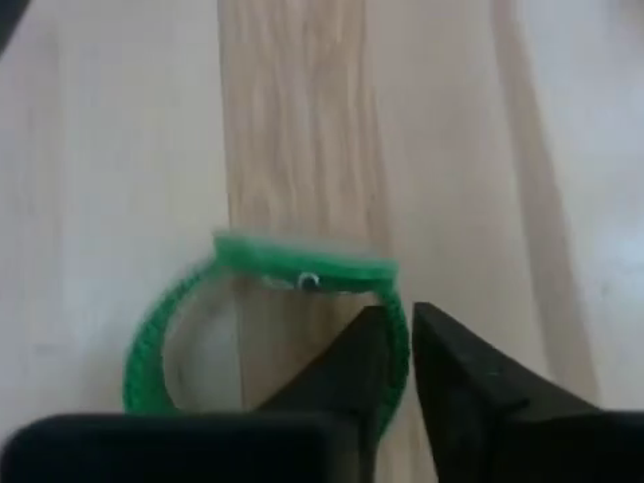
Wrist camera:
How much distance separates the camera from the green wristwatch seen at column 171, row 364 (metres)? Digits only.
0.117
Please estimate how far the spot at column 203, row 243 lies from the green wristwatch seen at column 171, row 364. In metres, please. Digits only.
0.033
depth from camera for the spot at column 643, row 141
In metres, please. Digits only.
0.141
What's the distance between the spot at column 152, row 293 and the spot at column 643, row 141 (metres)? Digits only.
0.166
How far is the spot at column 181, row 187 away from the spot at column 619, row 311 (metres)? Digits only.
0.140
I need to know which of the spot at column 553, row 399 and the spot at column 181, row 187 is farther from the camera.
spot at column 181, row 187
